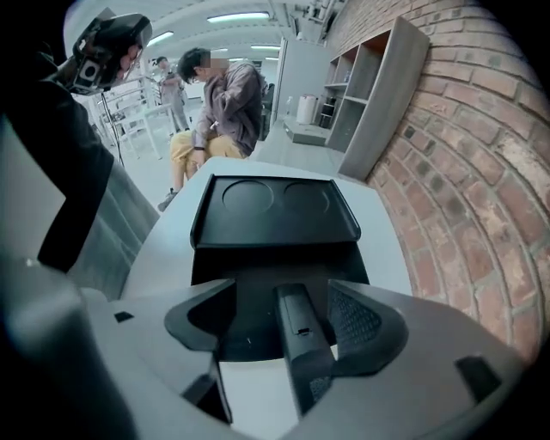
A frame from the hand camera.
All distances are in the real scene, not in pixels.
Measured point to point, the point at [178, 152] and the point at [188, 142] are 10.1 cm apart.
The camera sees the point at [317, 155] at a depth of 54.9 cm.
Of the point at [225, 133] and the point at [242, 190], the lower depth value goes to the point at [242, 190].
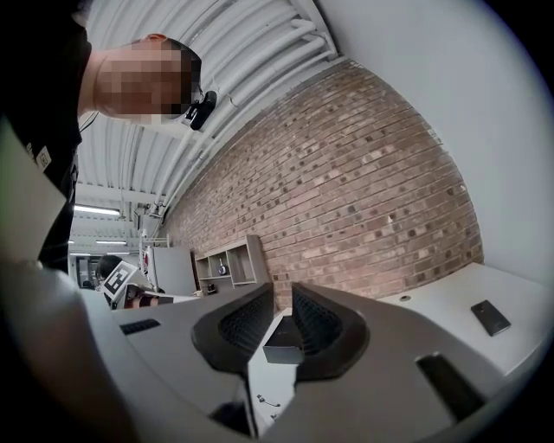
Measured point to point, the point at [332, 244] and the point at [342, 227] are 11.2 cm apart.
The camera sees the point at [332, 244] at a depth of 71.3 cm.
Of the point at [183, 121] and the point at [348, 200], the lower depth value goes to the point at [348, 200].
